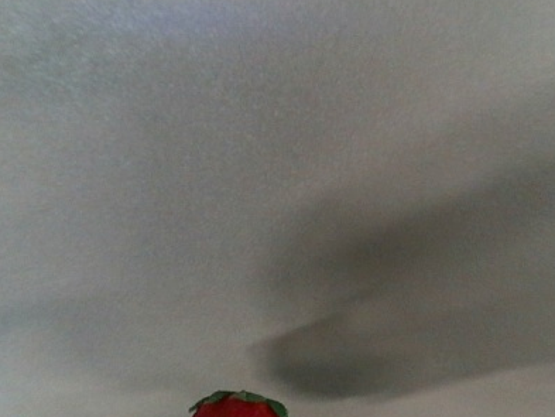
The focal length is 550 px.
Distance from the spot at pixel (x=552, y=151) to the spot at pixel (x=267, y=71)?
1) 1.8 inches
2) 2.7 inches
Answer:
2) 2.7 inches
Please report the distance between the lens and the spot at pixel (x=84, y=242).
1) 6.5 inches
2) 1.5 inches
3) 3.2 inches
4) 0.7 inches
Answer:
1) 6.5 inches
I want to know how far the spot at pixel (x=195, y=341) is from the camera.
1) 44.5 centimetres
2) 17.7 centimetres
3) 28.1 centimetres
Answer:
2) 17.7 centimetres
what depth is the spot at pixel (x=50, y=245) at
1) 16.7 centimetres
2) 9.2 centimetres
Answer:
1) 16.7 centimetres
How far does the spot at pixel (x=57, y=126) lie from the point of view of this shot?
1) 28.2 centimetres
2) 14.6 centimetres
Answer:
2) 14.6 centimetres
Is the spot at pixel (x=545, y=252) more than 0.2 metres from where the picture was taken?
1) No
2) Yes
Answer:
1) No
